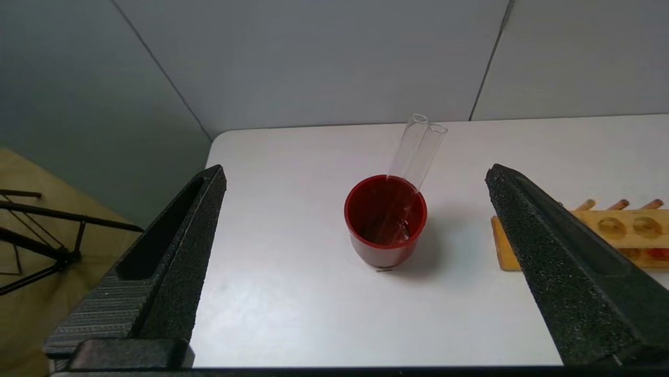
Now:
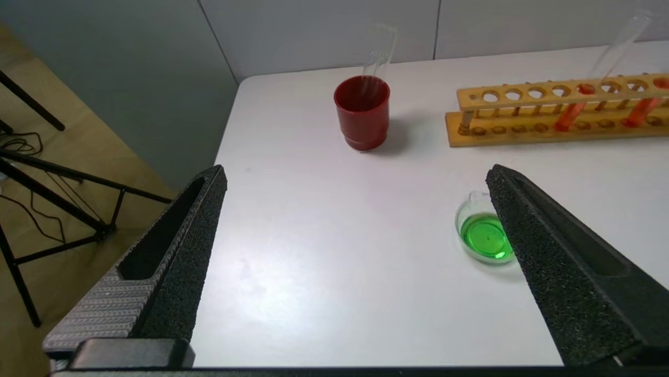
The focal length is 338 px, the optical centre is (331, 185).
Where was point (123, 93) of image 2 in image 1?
[63, 141]
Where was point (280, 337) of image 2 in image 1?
out of view
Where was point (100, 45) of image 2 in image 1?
[18, 91]
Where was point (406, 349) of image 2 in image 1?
out of view
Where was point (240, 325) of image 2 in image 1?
out of view
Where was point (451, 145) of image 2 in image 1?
[502, 267]
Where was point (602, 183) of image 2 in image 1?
out of view
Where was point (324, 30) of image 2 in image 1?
[326, 85]
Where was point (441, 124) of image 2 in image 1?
[486, 230]
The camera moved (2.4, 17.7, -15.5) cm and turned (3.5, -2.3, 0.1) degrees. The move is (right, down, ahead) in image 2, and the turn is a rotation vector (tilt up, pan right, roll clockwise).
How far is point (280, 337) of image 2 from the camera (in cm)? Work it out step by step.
Same point in image 1: out of view, so can't triangulate
Estimated depth ≈ 40.7 cm
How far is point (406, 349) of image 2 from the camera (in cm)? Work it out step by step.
Same point in image 1: out of view, so can't triangulate
Estimated depth ≈ 37.8 cm
